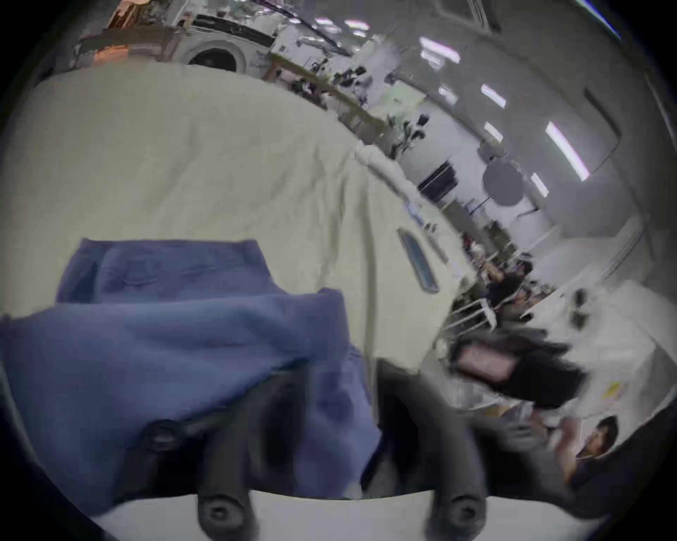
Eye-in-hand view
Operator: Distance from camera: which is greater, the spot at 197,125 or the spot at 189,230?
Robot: The spot at 197,125 is the more distant one.
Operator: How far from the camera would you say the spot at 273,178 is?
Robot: Its depth is about 23.8 cm.
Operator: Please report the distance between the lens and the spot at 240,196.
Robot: Close to 18.6 cm.
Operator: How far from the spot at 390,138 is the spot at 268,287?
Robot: It's about 454.6 cm.
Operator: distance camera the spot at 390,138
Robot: Approximately 352.7 cm.
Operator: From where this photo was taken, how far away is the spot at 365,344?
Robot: About 20.3 cm.
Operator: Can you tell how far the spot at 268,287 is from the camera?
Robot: Around 12.2 cm.
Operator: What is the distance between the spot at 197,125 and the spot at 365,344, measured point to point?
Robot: 36.5 cm or so.
